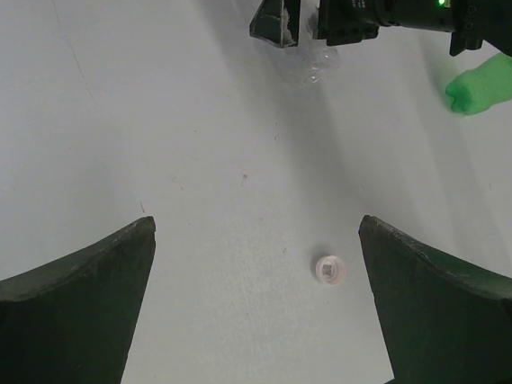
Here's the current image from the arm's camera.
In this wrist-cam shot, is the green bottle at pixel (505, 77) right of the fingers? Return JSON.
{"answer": true}
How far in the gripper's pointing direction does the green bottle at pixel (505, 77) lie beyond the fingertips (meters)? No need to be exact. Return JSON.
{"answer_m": 0.29}
